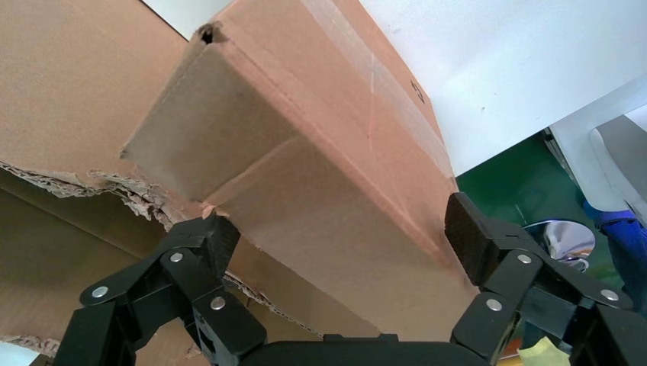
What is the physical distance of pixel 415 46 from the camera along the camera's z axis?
32.3 cm

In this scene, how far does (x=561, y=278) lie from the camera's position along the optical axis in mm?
102

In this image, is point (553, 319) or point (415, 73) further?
point (415, 73)

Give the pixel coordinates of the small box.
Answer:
(305, 152)

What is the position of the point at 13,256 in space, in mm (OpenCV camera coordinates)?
(-363, 81, 384)

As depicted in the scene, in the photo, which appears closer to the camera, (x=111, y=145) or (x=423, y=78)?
(x=111, y=145)

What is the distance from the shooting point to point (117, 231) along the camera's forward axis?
0.476 m

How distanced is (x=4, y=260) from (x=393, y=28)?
1.623ft

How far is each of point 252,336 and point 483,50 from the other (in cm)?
34.8

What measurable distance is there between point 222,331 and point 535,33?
37.3cm

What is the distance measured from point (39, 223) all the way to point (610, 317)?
0.548m

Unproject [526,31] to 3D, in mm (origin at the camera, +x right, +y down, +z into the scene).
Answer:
(192, -148, 312)

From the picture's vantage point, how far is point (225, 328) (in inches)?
3.14

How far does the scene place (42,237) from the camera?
0.411 meters

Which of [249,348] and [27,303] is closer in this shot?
[249,348]

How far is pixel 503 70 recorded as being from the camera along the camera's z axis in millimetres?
340

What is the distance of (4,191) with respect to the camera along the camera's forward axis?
0.409 m

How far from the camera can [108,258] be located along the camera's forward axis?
45.3cm
